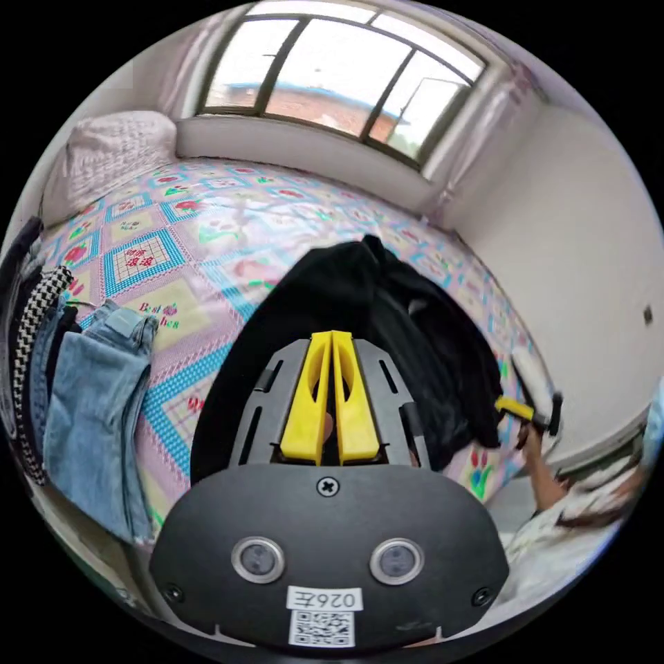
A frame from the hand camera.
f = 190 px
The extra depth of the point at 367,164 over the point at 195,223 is 69.7 centimetres.
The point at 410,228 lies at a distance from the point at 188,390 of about 143.5 centimetres.
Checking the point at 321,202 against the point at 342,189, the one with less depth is the point at 321,202.
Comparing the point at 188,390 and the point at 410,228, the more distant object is the point at 410,228.
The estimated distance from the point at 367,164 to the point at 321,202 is 81.6 centimetres.
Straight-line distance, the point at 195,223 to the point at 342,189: 109.3 centimetres.
